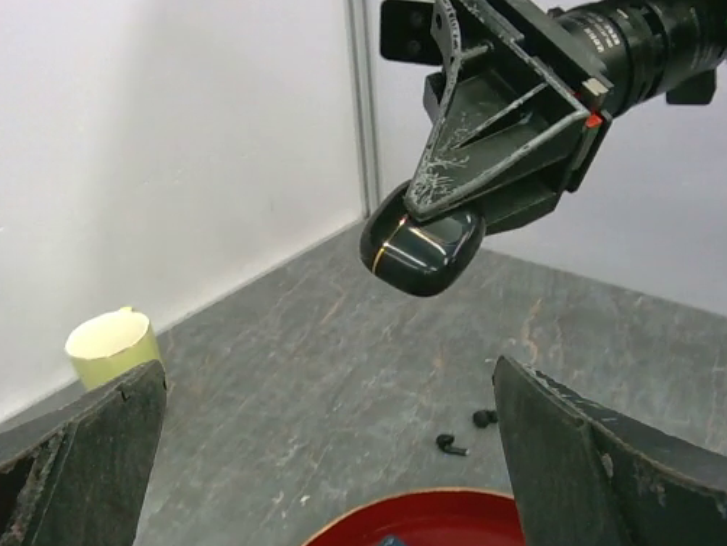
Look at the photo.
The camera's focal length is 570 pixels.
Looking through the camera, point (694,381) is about 0.593 m away.
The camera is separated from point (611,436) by 0.095 m.
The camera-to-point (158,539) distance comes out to 0.470 m.
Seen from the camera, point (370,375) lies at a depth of 0.641 m.
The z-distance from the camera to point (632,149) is 0.724 m.
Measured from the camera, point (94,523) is 0.101 m away.
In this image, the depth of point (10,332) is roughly 0.636 m.
